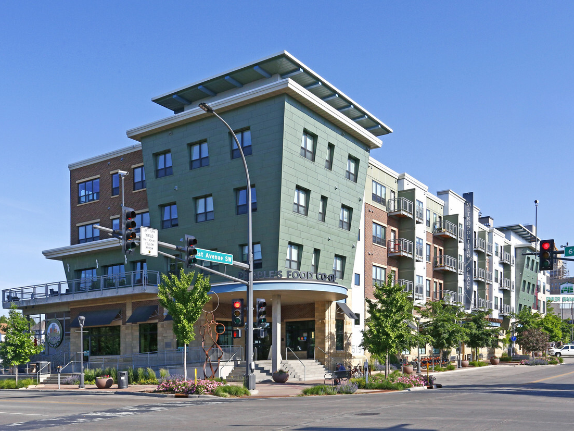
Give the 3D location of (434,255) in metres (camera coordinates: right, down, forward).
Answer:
(14.88, 3.98, 59.87)

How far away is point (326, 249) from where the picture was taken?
133 feet

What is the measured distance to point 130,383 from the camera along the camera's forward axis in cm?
3511

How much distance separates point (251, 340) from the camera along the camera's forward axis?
26.8 meters

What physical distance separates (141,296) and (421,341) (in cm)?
1943

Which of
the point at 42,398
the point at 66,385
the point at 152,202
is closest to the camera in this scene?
the point at 42,398

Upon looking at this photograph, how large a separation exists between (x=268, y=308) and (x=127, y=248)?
2511 cm

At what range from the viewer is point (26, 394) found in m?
31.0

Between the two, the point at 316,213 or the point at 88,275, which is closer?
the point at 316,213

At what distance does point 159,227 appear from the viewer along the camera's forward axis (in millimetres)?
42645

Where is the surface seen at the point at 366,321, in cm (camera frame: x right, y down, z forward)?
(513, 688, 3858)

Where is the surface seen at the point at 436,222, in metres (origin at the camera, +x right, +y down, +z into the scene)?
(15.30, 0.69, 60.72)

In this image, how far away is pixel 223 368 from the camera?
34790 millimetres

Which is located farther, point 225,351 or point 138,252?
point 138,252

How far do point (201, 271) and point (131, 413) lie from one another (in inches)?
727

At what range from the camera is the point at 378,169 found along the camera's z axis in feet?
163

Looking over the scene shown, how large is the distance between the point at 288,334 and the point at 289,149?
14.0 metres

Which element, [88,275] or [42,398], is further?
[88,275]

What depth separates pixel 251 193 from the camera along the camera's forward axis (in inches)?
1518

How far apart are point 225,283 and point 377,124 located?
1924 centimetres

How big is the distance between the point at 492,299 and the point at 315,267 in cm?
4209

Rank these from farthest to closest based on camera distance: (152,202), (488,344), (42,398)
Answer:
(488,344), (152,202), (42,398)

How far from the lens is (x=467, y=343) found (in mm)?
56276
